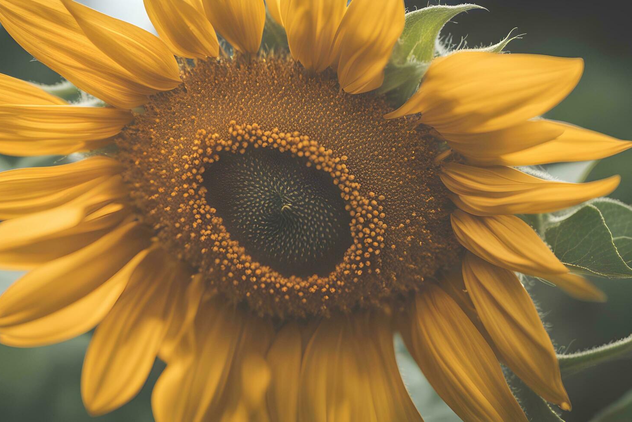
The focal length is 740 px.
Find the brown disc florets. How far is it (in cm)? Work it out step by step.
Location: (287, 187)
Endpoints: (125, 128), (455, 252)
Span in the image = √((455 − 125)² + (252 − 128)²) = 353 px
Real span ≈ 11.5 cm
Depth = focal length × real span / span in the image = 740 × 11.5 / 353 = 24.1 cm
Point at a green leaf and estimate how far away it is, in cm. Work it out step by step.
Location: (424, 32)
Endpoints: (392, 60), (477, 4)
Span in the image = √((477 − 392)² + (60 − 4)²) = 102 px
Real span ≈ 3.0 cm
Depth = focal length × real span / span in the image = 740 × 3.0 / 102 = 21.8 cm
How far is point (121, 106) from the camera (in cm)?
24.2
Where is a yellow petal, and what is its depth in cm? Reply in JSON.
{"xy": [30, 127], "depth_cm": 23.2}
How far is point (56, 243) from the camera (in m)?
0.239
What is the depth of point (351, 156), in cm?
23.2
